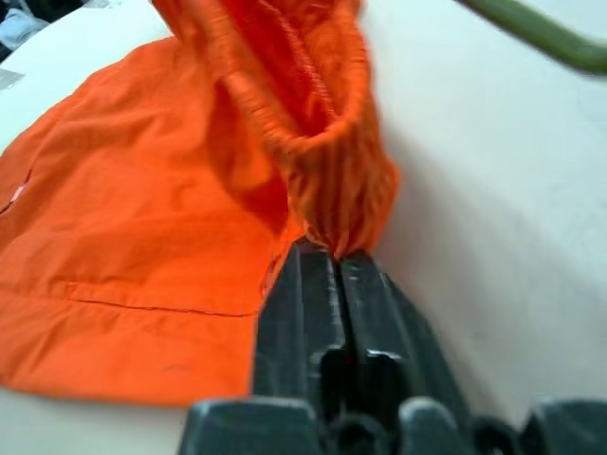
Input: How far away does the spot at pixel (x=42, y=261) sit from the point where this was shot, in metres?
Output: 0.186 metres.
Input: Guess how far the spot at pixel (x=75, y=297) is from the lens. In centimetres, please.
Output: 16.9 centimetres.
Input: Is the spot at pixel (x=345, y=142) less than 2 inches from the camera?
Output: No.
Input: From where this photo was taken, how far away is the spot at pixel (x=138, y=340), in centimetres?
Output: 14.5 centimetres.
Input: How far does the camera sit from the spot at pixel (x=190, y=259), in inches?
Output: 6.4 inches.
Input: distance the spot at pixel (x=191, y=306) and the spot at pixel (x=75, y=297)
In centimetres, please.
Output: 6.4 centimetres.
